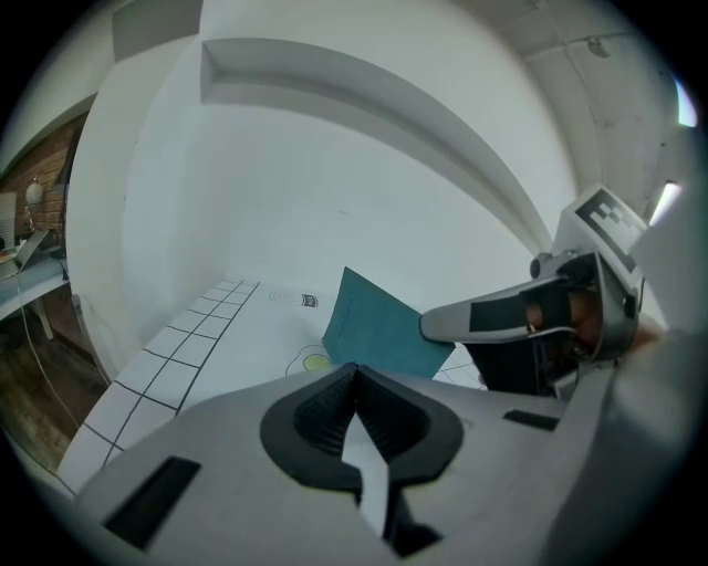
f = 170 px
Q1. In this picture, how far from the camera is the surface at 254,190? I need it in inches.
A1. The surface at 254,190 is at a depth of 16.8 inches.

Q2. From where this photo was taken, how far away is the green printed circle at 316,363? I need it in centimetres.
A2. The camera sees the green printed circle at 316,363 at a depth of 25.3 centimetres.

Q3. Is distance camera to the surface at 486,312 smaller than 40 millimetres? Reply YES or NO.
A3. NO

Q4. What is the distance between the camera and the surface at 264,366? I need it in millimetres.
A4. Measured from the camera, the surface at 264,366 is 213 millimetres away.

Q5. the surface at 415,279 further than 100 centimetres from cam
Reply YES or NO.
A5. NO

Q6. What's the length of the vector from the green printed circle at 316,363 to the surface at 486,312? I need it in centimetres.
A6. The segment joining the green printed circle at 316,363 and the surface at 486,312 has a length of 24.6 centimetres.

